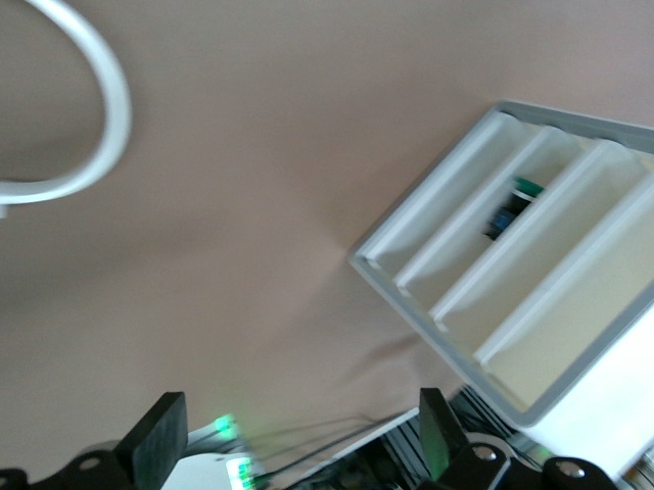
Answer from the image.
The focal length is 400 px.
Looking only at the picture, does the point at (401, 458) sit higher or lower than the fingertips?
Lower.
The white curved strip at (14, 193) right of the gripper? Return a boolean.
False
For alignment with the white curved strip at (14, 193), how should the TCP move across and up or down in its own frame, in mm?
Left by 248 millimetres and up by 94 millimetres.
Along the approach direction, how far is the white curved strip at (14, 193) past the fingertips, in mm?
165 millimetres.
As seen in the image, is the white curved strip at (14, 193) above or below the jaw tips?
Above.
